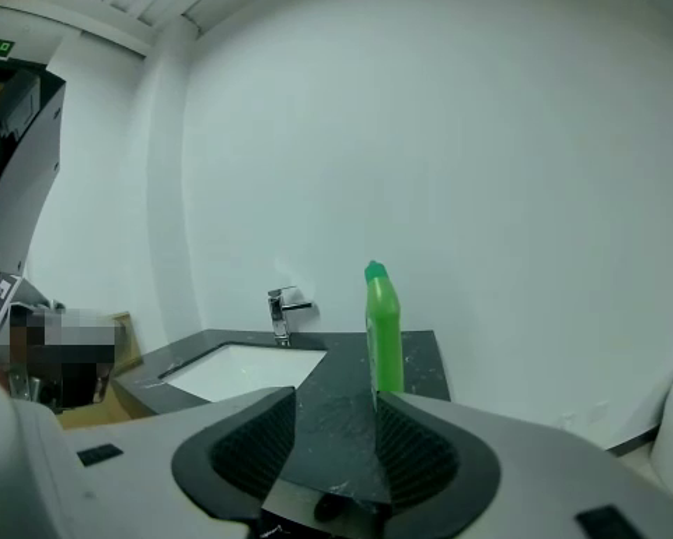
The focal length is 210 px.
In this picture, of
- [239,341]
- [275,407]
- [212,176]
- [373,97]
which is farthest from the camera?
[212,176]

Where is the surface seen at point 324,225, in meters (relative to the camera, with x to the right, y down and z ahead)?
(-0.038, -0.143, 0.678)

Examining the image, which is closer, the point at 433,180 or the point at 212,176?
the point at 433,180

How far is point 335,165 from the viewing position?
648mm

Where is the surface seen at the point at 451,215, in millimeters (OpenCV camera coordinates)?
(325, -157, 552)

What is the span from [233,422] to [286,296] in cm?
69.3

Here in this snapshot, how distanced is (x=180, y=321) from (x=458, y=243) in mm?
1132

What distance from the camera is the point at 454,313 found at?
0.567 m

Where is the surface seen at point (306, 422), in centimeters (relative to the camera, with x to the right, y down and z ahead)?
(-4.8, 24.0, 28.2)

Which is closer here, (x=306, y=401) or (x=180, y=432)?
(x=180, y=432)

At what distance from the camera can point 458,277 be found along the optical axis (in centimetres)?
55.8

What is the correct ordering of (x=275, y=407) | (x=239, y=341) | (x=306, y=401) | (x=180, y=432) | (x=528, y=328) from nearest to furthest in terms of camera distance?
1. (x=180, y=432)
2. (x=275, y=407)
3. (x=306, y=401)
4. (x=528, y=328)
5. (x=239, y=341)

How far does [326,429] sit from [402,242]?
1.682 ft

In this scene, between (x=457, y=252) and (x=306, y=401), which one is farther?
(x=457, y=252)

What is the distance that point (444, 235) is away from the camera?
56.3 cm

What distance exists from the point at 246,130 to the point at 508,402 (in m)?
1.404

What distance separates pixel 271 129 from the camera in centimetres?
70.9

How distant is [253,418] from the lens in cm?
6.9

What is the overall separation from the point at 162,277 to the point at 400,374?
3.263 feet

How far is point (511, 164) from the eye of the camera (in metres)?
0.476

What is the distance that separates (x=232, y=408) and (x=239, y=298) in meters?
0.827

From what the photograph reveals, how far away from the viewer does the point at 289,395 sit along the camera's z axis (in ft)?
0.313

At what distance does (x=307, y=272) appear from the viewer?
2.334ft
